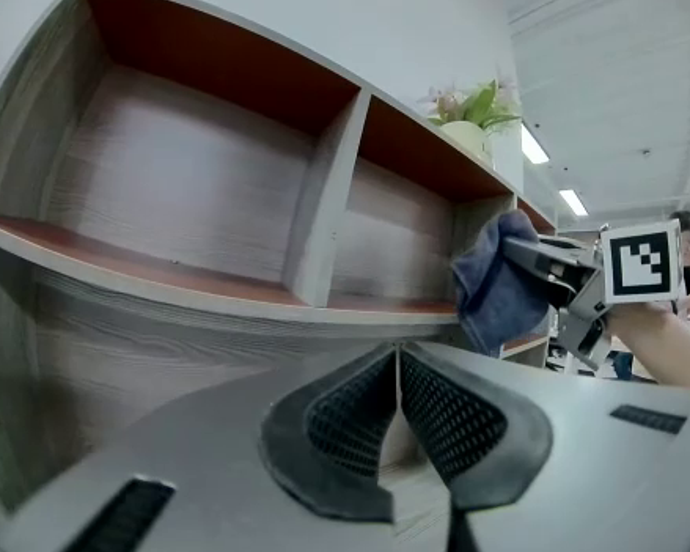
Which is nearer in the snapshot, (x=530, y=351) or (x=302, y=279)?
(x=302, y=279)

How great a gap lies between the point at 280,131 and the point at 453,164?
0.244m

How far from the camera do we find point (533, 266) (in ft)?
0.681

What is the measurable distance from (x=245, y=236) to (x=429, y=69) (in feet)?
1.641

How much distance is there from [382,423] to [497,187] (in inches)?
14.82

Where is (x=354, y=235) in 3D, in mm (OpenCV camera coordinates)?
(13, -60, 349)

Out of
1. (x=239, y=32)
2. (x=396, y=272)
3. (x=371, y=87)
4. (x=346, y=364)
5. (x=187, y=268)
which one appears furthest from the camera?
(x=396, y=272)

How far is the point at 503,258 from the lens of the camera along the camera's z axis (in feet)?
0.830

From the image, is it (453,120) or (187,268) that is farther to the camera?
(453,120)

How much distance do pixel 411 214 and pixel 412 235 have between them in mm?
36

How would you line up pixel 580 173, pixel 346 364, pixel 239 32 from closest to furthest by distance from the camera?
pixel 346 364 < pixel 239 32 < pixel 580 173

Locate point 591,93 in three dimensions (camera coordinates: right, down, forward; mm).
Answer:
(1999, -1449, 908)

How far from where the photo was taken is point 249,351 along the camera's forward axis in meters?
0.297

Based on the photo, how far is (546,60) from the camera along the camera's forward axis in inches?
35.12

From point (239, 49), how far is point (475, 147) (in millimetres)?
327

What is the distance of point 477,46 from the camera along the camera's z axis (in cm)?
44.0

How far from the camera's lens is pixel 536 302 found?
9.32 inches

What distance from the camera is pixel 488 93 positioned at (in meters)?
0.258

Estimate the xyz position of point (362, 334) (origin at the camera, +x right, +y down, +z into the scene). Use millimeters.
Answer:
(24, 87, 357)

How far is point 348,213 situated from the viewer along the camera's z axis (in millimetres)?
340

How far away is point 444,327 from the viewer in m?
0.433

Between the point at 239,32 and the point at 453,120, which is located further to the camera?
the point at 453,120

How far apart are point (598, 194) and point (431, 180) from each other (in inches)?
165.58
